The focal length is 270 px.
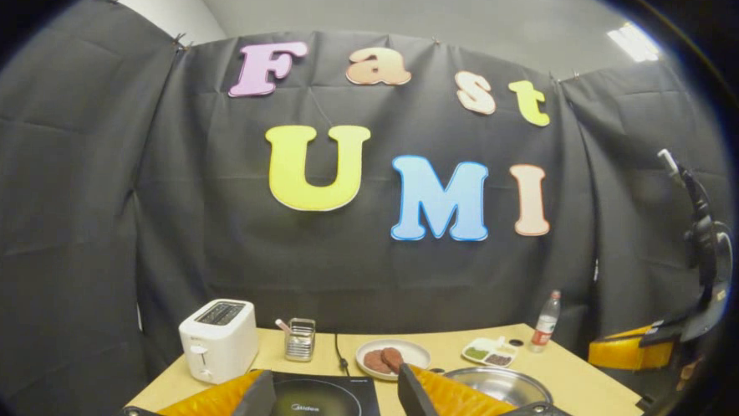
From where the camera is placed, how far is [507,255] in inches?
37.90

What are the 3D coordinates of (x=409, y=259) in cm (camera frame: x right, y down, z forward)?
(14.0, 19.9, 89.8)

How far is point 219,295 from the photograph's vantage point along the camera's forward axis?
78.9cm

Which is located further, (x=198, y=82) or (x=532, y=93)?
(x=532, y=93)

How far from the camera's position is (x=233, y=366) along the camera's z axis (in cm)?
43.4

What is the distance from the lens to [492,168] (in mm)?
981

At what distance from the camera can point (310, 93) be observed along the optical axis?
904 mm

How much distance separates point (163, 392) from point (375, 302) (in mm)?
739

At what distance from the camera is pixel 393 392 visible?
1.619ft

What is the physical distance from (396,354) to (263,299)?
49.3 centimetres

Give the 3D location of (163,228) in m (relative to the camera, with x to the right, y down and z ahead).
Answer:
(-0.747, 0.058, 0.763)

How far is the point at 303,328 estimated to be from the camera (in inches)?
26.72

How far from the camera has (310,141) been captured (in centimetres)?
88.4

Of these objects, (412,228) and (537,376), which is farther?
(412,228)

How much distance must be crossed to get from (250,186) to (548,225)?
1.235 m

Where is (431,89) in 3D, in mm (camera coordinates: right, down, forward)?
(264, -553, 974)

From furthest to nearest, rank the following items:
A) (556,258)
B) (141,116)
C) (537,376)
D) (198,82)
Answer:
1. (556,258)
2. (198,82)
3. (141,116)
4. (537,376)

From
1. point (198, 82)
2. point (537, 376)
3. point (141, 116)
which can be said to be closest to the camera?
point (537, 376)

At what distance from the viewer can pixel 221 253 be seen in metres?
0.803

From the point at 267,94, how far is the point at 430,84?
635 mm

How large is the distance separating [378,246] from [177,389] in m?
0.772

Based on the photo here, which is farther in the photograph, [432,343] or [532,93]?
[532,93]

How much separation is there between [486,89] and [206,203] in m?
1.264
